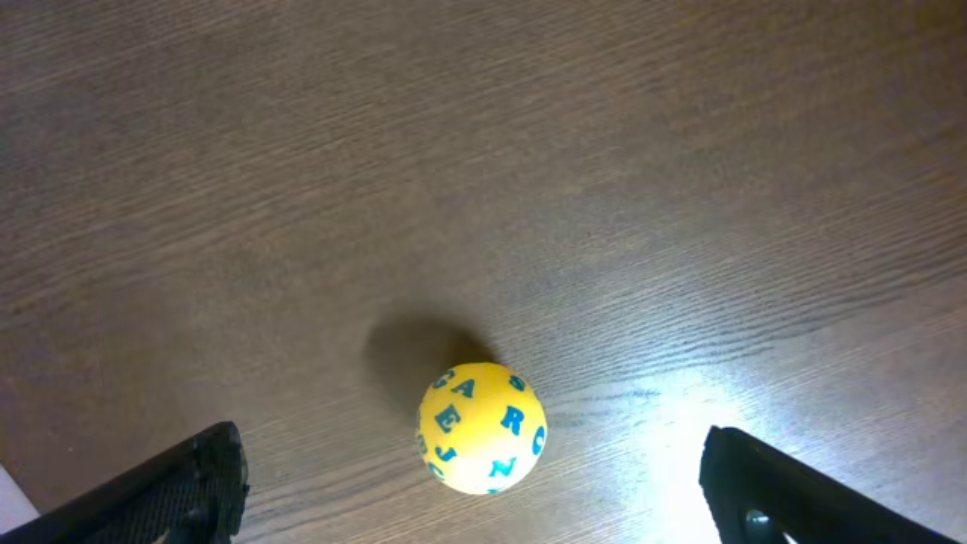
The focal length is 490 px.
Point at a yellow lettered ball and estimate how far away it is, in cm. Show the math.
Location: (481, 422)
Edges: (481, 363), (481, 493)
Size in pixels = 493 - 363 = 130 px
Actual size ≈ 6.0 cm
Depth = focal length × actual size / size in pixels = 490 × 6.0 / 130 = 22.6 cm
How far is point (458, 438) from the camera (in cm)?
22.6
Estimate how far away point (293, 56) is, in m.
0.250
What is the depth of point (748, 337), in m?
0.300
